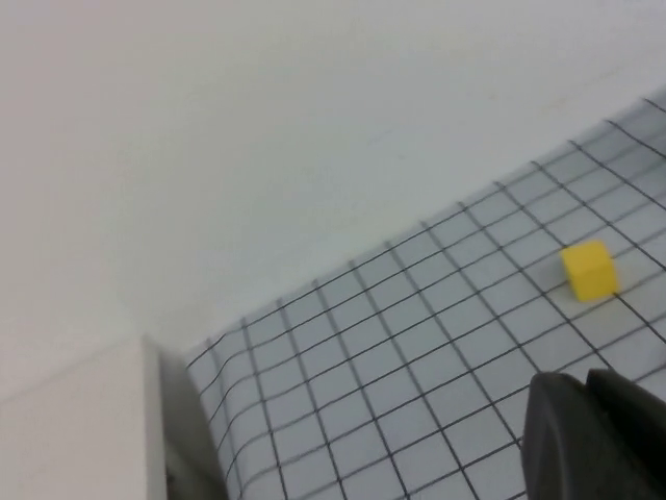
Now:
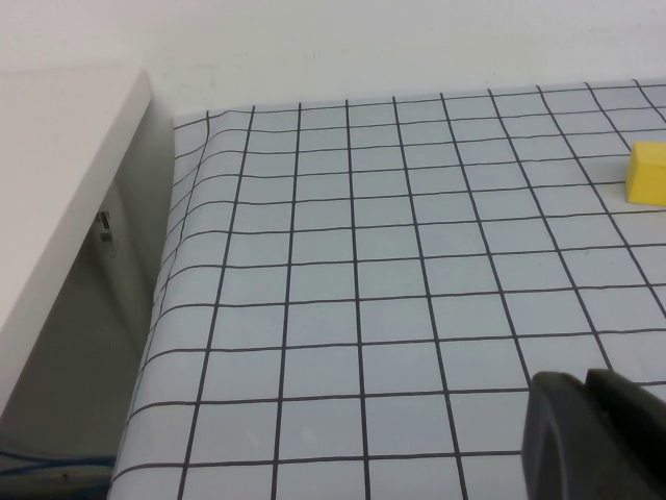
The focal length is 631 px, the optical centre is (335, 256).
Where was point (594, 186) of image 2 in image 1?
[547, 296]
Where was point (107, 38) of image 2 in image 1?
[104, 327]
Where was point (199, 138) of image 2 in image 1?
[211, 368]
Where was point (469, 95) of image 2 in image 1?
[412, 234]
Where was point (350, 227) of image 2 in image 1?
[370, 420]
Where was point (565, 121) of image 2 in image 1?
[497, 231]
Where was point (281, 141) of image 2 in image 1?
[279, 348]
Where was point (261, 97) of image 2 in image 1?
[246, 310]
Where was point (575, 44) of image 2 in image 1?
[478, 162]
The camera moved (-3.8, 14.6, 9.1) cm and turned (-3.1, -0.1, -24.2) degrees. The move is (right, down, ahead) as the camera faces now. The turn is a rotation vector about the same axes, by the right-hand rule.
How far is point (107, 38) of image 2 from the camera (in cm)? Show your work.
Match in image 1: (104, 327)
Lens distortion: small
With the camera's turn undone = (104, 327) rotated by (3.1, 0.1, 24.2) degrees = (104, 193)
Shift in y = 193 - 38 = 155 px
Pixels from centre = 193 - 256 = -63 px
Depth = (focal length * move down - pixels from centre * move ahead) / shift = (631 * 14.6 - (-63) * 9.1) / 155 = (9212.6 - (-573.3)) / 155 = 9785.9 / 155 = 63.1 cm
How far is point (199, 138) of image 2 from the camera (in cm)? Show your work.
Match in image 1: (211, 368)
Lens distortion: small
With the camera's turn undone = (211, 368) rotated by (3.1, 0.1, 24.2) degrees = (185, 274)
Shift in y = 274 - 138 = 136 px
Pixels from centre = 274 - 256 = 18 px
Depth = (focal length * move down - pixels from centre * move ahead) / shift = (631 * 14.6 - 18 * 9.1) / 136 = (9212.6 - 163.8) / 136 = 9048.8 / 136 = 66.5 cm
